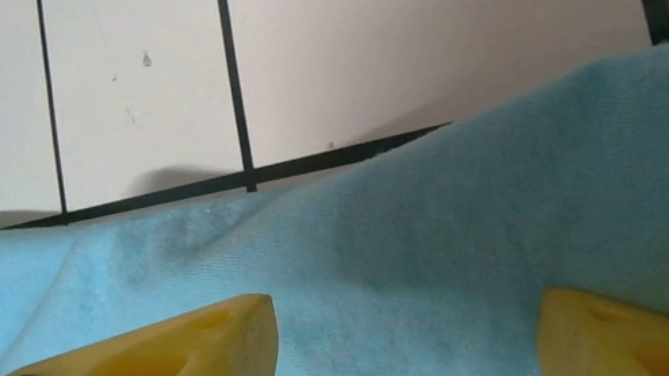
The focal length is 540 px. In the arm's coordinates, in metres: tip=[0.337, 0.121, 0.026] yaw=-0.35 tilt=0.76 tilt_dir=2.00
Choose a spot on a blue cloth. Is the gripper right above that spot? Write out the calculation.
Blue cloth: at (657, 180)
Spot straight below the gripper: (440, 301)
Gap right in the picture ≈ 0.039 m
Gap up in the picture ≈ 0.025 m
Picture right, in the arm's axes = (cos(yaw), sin(yaw)) = (cos(-0.35), sin(-0.35)) = (0.939, -0.343)
Picture up, in the arm's axes = (-sin(yaw), cos(yaw)) = (0.343, 0.939)
Move = gap right · picture right + gap up · picture up = 0.039 · (0.939, -0.343) + 0.025 · (0.343, 0.939) = (0.045, 0.010) m
New position = tip + move = (0.337, 0.121) + (0.045, 0.010) = (0.382, 0.131) m
Distance to move = √(0.045² + 0.010²) = 0.046 m
Lined up (within 0.02 m)? 0.046 ≥ 0.02, so no
